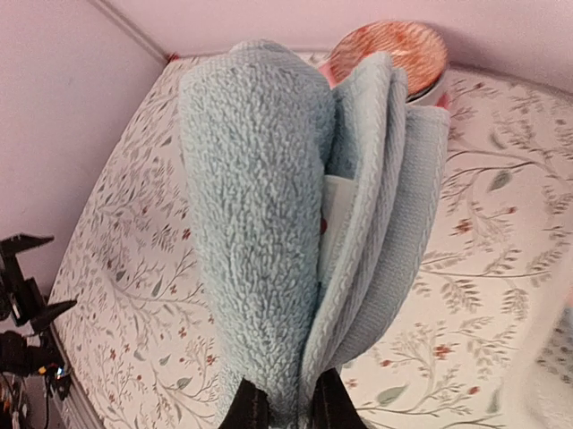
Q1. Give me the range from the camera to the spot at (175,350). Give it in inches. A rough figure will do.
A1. 14 in.

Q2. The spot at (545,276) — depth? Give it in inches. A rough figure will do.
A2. 8 in.

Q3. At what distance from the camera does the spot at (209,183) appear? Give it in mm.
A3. 75 mm.

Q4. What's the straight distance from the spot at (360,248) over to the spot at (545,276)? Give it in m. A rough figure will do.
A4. 0.24 m.

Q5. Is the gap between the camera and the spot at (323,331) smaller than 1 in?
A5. No.

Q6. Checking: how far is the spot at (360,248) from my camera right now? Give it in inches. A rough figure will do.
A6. 3 in.

